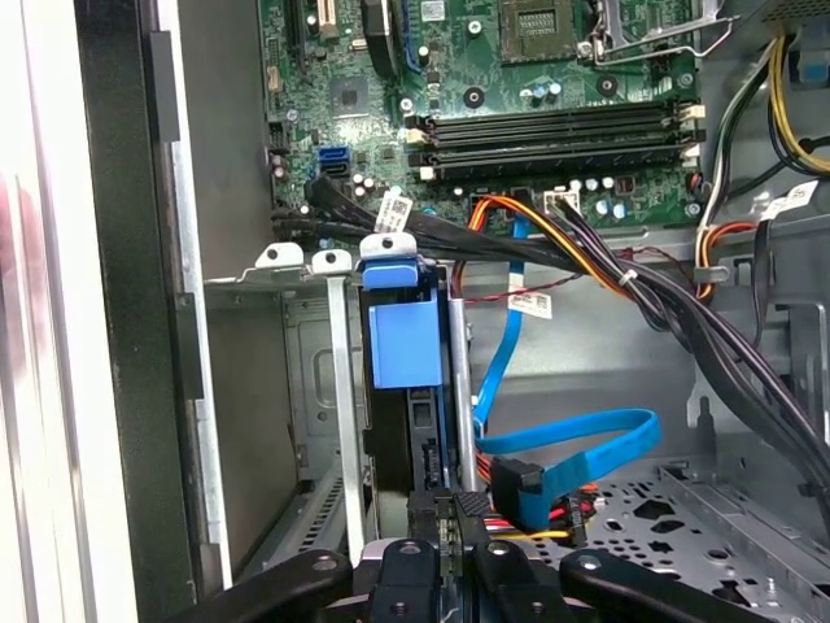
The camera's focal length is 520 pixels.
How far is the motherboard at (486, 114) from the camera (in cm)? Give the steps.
Real span ≈ 24.1 cm
Edge pixels: (267, 114), (702, 114)
Span in the image = 702 − 267 = 435 px
Distance from the camera = focal length × real span / span in the image = 520 × 24.1 / 435 = 28.8 cm
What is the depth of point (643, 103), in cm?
28.4
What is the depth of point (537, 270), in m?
0.256
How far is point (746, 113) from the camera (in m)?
0.293
